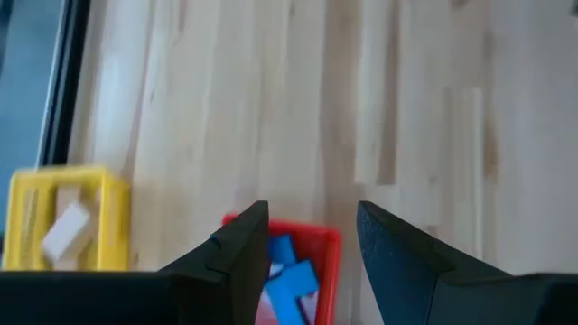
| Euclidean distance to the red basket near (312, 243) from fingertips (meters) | 0.222 |
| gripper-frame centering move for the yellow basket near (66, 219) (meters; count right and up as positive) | -0.255, -0.107 |
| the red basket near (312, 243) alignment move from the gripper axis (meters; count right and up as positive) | 0.012, -0.135 |
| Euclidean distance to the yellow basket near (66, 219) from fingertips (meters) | 0.329 |
